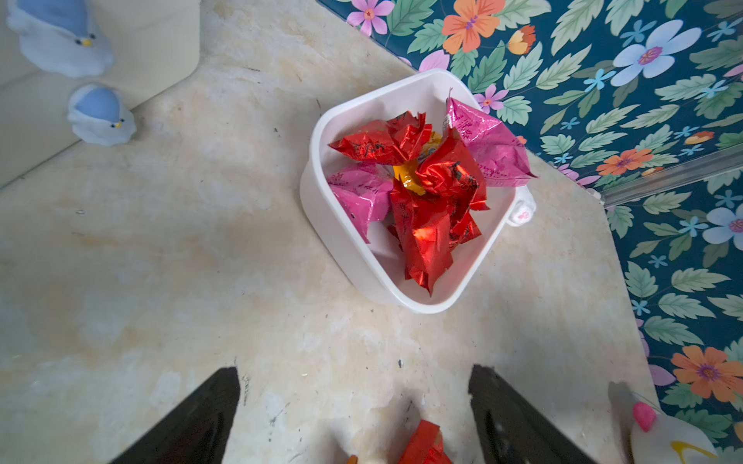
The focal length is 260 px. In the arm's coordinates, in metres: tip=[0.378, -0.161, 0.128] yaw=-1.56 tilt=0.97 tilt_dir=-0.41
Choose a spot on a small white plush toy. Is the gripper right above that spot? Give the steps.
Small white plush toy: pixel (99, 116)
Where the gripper would land: (280, 363)
Gap right in the image ≈ -0.123 m
Gap up in the image ≈ 0.120 m
Image right, in the arm's axes = (cos(yaw), sin(yaw)) = (cos(-1.56), sin(-1.56)) = (0.011, -1.000)
Image up, in the arm's axes = (-sin(yaw), cos(yaw)) = (1.000, 0.011)
Move = gap right × image right + gap up × image up = -0.123 × (0.011, -1.000) + 0.120 × (1.000, 0.011) = (0.119, 0.124) m
Target = tip + move = (0.378, -0.161) + (0.119, 0.124) = (0.497, -0.037) m
Length of the move = √(0.119² + 0.124²) = 0.172 m
Lined up (within 0.02 m)? 0.172 ≥ 0.02, so no
